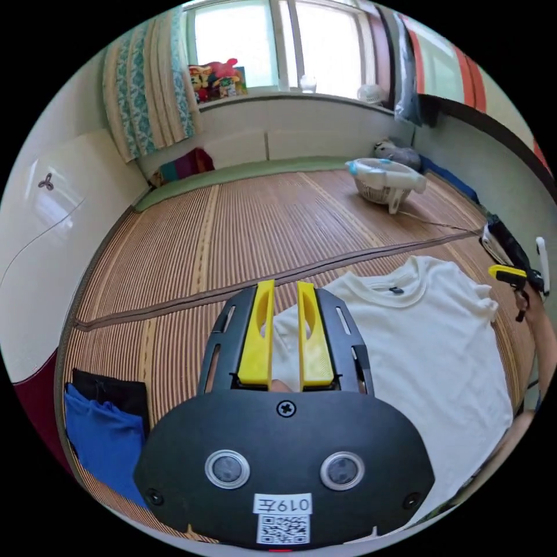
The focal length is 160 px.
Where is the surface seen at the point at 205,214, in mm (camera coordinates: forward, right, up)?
(627, -324, 294)

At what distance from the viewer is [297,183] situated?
771 mm

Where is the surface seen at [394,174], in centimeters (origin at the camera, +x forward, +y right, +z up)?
(44.8, 43.0, 41.2)

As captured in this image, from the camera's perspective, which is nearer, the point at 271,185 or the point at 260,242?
the point at 260,242

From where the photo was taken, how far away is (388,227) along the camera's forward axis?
0.506 metres

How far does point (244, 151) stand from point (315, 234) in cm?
108.8

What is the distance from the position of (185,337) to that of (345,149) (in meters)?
1.762

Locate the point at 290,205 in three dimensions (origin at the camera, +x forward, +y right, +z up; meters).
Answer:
(0.619, 0.040, 0.316)

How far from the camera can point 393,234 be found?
481 mm

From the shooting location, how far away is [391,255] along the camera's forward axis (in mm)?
413

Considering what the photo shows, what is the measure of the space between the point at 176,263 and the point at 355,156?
1.716 m

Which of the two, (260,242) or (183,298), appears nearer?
(183,298)

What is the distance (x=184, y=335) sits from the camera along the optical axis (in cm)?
32.8

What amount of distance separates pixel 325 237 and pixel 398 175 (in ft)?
1.345

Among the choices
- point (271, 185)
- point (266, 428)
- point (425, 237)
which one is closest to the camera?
point (266, 428)

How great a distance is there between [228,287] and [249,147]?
122.3 cm

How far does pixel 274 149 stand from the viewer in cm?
105.5

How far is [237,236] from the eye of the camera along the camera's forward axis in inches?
20.45

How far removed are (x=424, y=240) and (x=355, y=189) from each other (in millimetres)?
444

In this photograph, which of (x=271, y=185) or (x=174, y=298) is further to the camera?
(x=271, y=185)

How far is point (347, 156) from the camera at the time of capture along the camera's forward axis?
3.902ft

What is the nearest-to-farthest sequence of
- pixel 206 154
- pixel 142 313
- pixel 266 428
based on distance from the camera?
pixel 266 428 < pixel 142 313 < pixel 206 154

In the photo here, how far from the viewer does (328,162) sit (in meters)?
1.052
